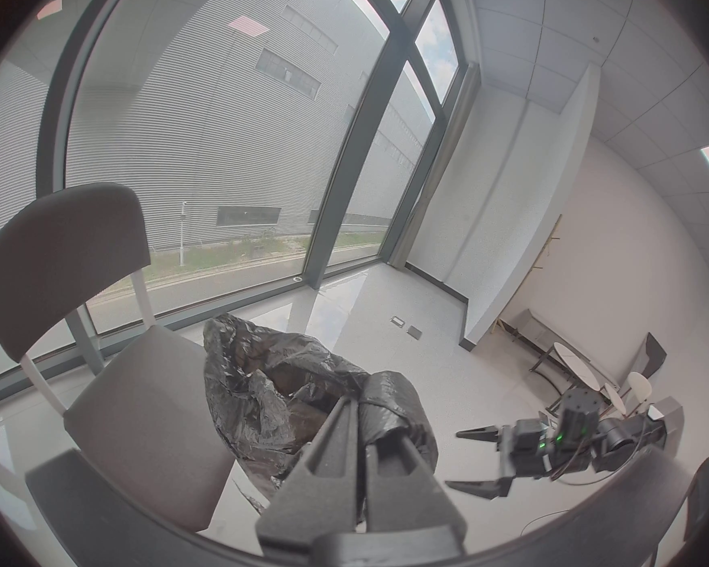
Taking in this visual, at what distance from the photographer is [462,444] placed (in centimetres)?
88.2

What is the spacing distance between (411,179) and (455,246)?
1.07 metres

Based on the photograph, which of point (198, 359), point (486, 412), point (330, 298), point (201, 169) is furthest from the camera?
point (330, 298)

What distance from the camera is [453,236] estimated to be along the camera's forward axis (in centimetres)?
264.4

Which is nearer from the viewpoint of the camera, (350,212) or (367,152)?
(367,152)

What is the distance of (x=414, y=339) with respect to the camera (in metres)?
1.60

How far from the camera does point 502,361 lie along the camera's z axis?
69.87 inches

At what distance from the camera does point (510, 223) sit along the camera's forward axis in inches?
87.93

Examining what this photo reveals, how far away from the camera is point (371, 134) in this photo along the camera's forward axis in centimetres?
119.0

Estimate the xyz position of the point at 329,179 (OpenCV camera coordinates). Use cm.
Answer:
(-17.8, -73.5, 138.2)

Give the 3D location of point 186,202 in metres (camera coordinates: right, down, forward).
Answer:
(-0.730, -0.354, 0.723)

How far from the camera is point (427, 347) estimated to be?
1.57 meters

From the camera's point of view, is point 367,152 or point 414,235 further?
point 414,235

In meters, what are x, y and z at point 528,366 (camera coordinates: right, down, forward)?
(1.973, 0.936, 1.859)

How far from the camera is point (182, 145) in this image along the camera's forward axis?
579 mm

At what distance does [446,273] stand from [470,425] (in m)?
2.15

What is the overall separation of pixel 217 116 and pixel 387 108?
51.05 inches

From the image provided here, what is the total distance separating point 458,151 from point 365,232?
67.16 inches

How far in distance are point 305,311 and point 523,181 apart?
2.90 metres

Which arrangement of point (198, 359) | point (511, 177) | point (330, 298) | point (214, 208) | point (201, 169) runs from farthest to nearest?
1. point (511, 177)
2. point (330, 298)
3. point (214, 208)
4. point (201, 169)
5. point (198, 359)

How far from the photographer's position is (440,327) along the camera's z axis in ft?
6.28

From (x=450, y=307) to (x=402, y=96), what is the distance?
227.5cm
